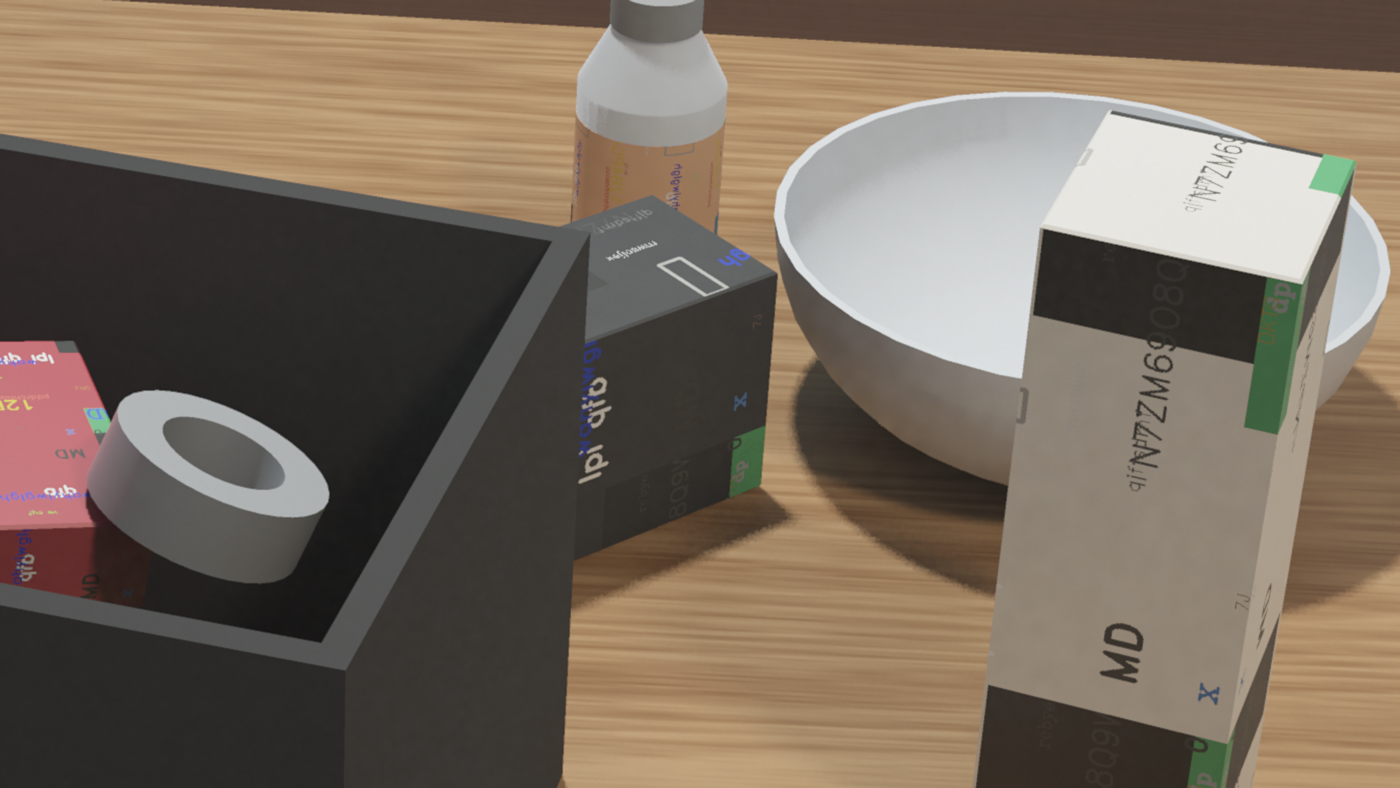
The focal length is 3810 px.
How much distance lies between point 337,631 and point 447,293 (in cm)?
18.3

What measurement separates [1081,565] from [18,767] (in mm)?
279

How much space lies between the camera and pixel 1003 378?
3.645 feet

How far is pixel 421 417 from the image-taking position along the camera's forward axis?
990mm

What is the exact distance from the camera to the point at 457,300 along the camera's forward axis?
969 mm

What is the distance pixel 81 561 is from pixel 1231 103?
2.104 ft

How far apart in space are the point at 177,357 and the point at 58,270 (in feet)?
0.125

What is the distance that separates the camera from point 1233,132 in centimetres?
125.4

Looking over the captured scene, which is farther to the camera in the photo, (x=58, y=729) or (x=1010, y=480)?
(x=1010, y=480)

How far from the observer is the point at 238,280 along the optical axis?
98.2cm

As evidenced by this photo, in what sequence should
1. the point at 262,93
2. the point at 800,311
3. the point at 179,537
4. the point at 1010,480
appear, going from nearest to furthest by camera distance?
the point at 179,537, the point at 1010,480, the point at 800,311, the point at 262,93

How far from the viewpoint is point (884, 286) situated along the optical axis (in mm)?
1250

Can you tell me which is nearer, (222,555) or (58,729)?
(58,729)

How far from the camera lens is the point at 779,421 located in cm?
121.3

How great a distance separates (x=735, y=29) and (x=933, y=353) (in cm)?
178.2

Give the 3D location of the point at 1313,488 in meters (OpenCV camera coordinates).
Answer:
(0.193, 0.030, 1.198)

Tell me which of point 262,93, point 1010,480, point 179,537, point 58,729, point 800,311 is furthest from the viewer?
point 262,93

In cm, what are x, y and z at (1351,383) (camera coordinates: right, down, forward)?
(21.4, -0.3, 125.5)

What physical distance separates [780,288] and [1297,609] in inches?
9.22

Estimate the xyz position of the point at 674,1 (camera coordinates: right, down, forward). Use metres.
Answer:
(-0.008, -0.125, 1.214)

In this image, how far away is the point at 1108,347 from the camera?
92.4cm

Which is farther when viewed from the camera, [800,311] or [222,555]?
[800,311]

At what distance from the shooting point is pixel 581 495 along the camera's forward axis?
112.6 centimetres
